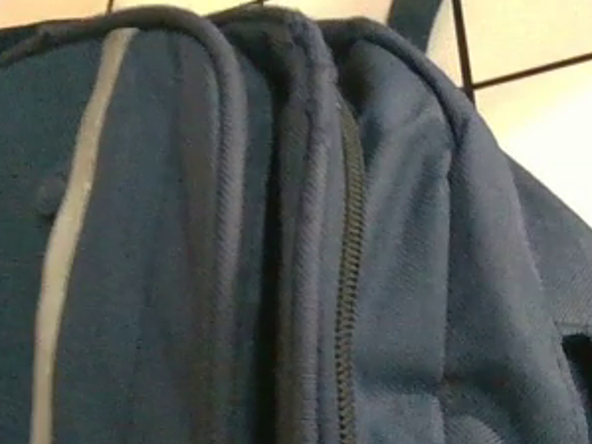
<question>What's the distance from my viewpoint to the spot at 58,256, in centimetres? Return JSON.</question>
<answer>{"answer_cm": 18.0}</answer>
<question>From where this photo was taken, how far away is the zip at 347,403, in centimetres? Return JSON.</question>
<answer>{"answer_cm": 14.3}</answer>
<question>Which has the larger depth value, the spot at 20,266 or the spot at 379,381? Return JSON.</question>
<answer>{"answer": "spot at 20,266"}</answer>
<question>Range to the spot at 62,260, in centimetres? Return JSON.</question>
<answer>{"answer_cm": 18.0}</answer>
